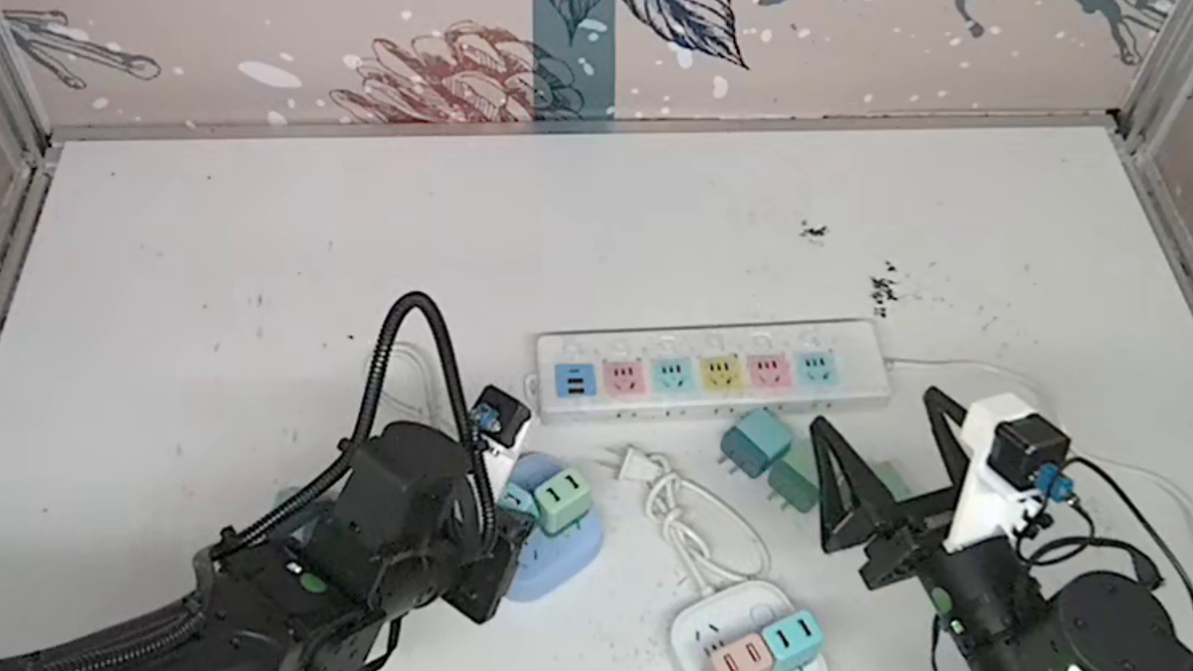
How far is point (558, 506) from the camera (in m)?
0.881
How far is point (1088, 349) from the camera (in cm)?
105.3
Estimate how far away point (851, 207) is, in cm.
115.8
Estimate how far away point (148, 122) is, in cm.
126.5
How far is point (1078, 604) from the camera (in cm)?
57.9
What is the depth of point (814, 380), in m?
1.002
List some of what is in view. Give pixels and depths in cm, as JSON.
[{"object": "pink charger plug", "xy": [739, 670], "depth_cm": 79.9}, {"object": "dark teal charger plug", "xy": [756, 444], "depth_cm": 96.4}]
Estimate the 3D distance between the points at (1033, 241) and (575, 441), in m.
0.508
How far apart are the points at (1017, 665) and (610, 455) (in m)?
0.412
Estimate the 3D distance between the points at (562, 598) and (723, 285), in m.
0.344
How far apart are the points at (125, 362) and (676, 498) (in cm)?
50.7
